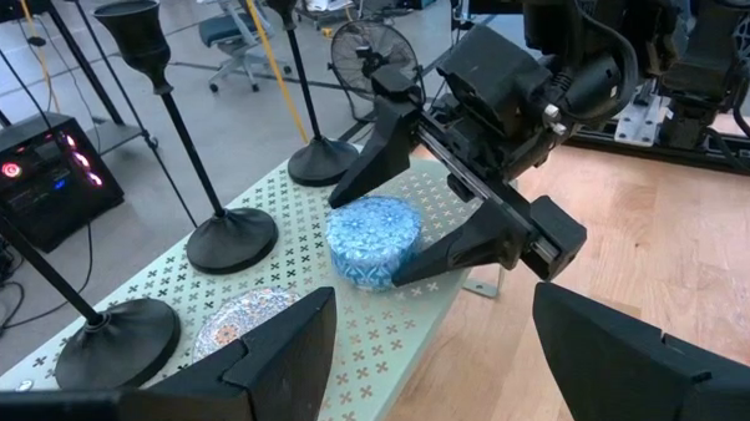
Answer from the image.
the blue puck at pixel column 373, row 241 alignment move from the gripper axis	2.4 centimetres to the left; 3.5 centimetres down
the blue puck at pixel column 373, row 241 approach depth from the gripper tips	13.1 centimetres
